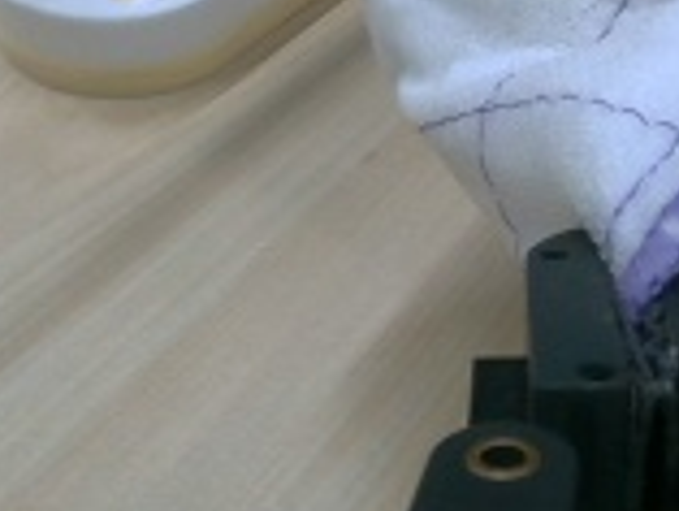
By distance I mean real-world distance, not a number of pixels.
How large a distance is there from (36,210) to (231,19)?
6.7cm

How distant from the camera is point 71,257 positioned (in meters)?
0.215

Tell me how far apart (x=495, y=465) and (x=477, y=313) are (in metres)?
0.137

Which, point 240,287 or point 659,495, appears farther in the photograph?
point 240,287

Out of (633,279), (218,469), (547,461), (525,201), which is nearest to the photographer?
(547,461)

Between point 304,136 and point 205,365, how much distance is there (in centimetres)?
6.9

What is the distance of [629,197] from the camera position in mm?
102

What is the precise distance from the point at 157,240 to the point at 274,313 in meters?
0.033

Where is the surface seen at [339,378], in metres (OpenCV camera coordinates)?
(0.001, 0.025, 0.196)

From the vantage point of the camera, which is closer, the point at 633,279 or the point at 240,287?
the point at 633,279

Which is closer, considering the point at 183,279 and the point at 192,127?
the point at 183,279

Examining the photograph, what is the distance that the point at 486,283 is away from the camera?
0.212 metres

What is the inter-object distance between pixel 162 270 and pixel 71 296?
0.060ft

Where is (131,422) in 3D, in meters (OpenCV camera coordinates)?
(-0.038, 0.032, 0.190)

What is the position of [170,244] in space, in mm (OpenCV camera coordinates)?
(-36, -3, 218)

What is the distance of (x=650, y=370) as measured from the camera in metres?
0.082

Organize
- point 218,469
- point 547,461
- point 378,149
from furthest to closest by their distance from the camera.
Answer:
point 378,149 → point 218,469 → point 547,461

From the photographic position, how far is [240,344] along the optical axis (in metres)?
0.202

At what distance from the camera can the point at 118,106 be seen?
24.6 centimetres

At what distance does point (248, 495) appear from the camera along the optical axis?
0.591ft

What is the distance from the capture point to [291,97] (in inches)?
9.80

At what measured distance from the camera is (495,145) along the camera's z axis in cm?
12.7

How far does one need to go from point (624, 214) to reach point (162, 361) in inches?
4.72
